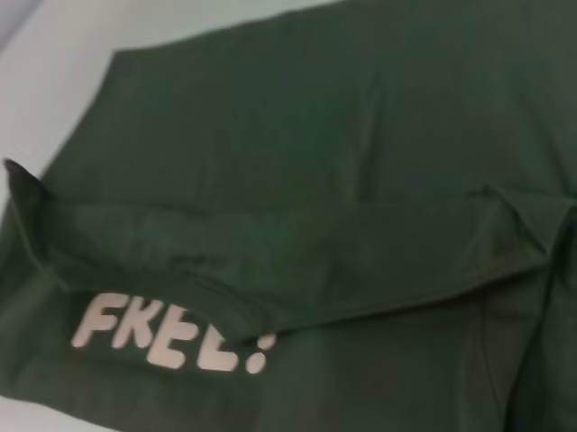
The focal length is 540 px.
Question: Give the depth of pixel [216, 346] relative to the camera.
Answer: 36.3cm.

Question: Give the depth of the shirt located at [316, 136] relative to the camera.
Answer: 44.1cm.

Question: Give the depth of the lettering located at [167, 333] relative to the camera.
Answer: 38.9cm.

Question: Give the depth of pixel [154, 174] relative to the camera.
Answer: 50.9cm.

